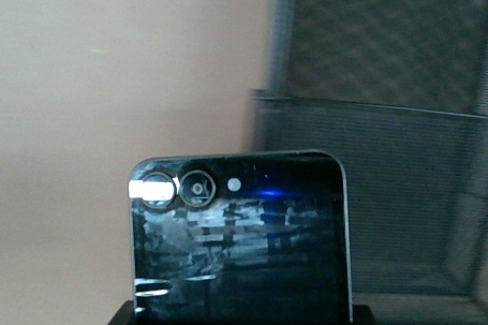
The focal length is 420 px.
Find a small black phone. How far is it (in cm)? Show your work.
Pixel: (240, 257)
Edge pixels: (134, 283), (349, 273)
Apparent span = √((349 − 134)² + (283 − 273)²) = 215 px
Real span ≈ 7.0 cm
Distance = focal length × real span ÷ apparent span = 420 × 7.0 ÷ 215 = 13.7 cm
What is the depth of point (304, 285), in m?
0.136
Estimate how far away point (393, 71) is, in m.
0.442
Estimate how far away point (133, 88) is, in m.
0.415
